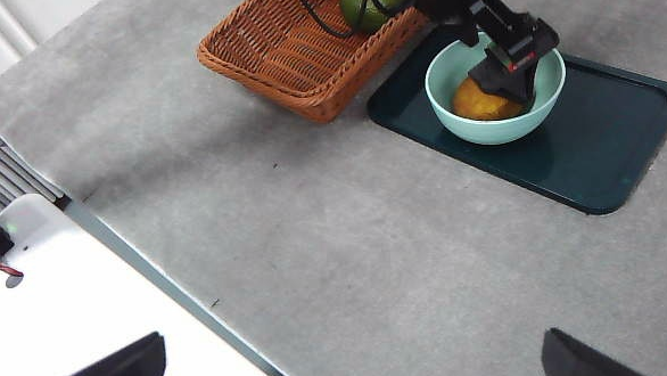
Sideways move to line up with the dark tray at x=589, y=155, please. (in metres) Use signs: + is right. +0.207
How much does the wrist need to advance for the fingertips to be even with the mint-green bowl at x=450, y=67, in metres? 0.407
How far away along the pointing direction is the dark tray at x=589, y=155 from the gripper fingertips, in metres? 0.340
